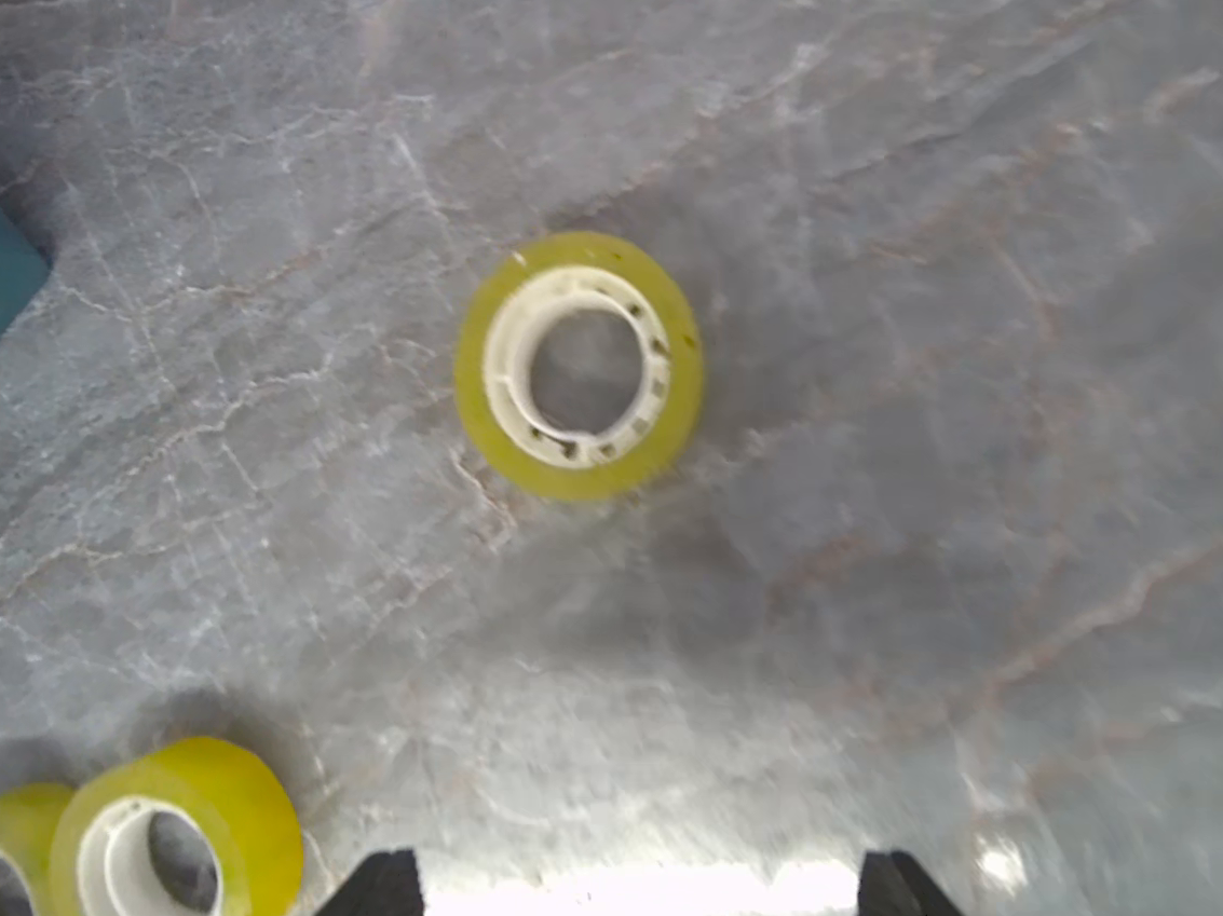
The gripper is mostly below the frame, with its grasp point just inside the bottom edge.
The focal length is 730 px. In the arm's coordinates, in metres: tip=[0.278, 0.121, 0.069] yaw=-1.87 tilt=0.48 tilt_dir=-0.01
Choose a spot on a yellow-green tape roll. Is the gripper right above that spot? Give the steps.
Yellow-green tape roll: at (571, 273)
Spot straight below the gripper: (674, 744)
Error right in the image ≈ -0.018 m
Error up in the image ≈ 0.090 m
Image right, in the arm's axes = (cos(yaw), sin(yaw)) = (cos(-1.87), sin(-1.87)) = (-0.295, -0.956)
Image up, in the arm's axes = (-sin(yaw), cos(yaw)) = (0.956, -0.295)
Move = error right × image right + error up × image up = -0.018 × (-0.295, -0.956) + 0.090 × (0.956, -0.295) = (0.091, -0.009) m
Goal = tip + move = (0.278, 0.121) + (0.091, -0.009) = (0.369, 0.112) m
Length of the move = √(0.091² + (-0.009)²) = 0.091 m
Lined up (within 0.02 m)? 0.091 ≥ 0.02, so no
